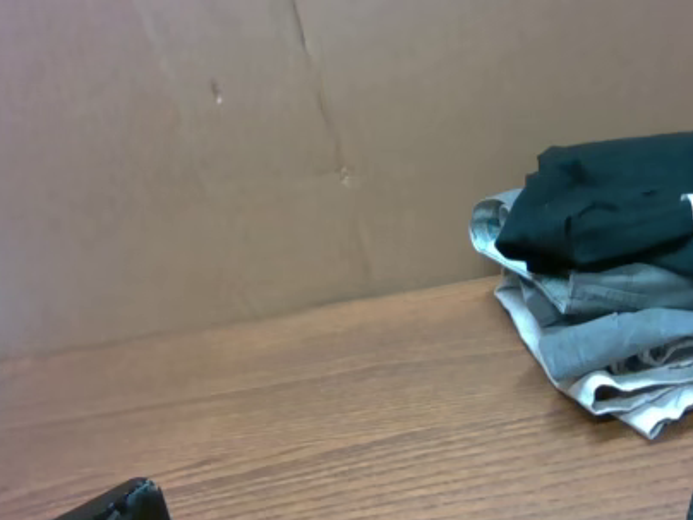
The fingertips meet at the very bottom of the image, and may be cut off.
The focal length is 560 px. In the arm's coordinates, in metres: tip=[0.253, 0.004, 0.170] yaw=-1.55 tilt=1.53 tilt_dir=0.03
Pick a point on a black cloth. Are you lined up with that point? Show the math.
Black cloth: at (599, 217)
Where the gripper would land if lowered straight down: below the image
Error right in the image ≈ 0.104 m
Error up in the image ≈ 0.289 m
Image right, in the arm's axes = (cos(yaw), sin(yaw)) = (cos(-1.55), sin(-1.55)) = (0.021, -1.000)
Image up, in the arm's axes = (-sin(yaw), cos(yaw)) = (1.000, 0.021)
Move = error right × image right + error up × image up = 0.104 × (0.021, -1.000) + 0.289 × (1.000, 0.021) = (0.291, -0.098) m
New position = tip + move = (0.253, 0.004) + (0.291, -0.098) = (0.544, -0.094) m
Length of the move = √(0.291² + (-0.098)²) = 0.307 m
Lined up (within 0.02 m)? 0.307 ≥ 0.02, so no
